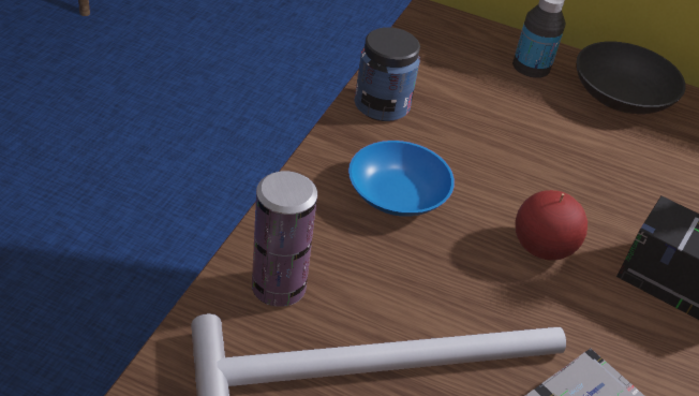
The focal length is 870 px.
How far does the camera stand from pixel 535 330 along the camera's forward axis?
2.688ft

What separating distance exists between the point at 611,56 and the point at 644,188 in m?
0.24

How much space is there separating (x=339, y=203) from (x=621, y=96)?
442 millimetres

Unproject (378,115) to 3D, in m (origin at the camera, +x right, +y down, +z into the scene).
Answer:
(0.035, -0.099, 1.046)

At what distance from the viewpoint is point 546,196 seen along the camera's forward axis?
89.2cm

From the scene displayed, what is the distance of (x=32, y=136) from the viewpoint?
81.50 inches

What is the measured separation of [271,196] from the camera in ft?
2.46

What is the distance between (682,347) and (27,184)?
1.53 meters

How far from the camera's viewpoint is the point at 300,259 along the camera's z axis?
2.601 ft

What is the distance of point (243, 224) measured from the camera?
908 millimetres

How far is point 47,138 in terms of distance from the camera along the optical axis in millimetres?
2071

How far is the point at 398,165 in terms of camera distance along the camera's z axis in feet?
3.25

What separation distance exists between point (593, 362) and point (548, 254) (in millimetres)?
139

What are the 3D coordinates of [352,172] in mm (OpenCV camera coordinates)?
(3, -28, 945)

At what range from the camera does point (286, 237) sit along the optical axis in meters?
0.76

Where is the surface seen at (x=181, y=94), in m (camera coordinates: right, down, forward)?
(-0.431, -0.264, 2.247)
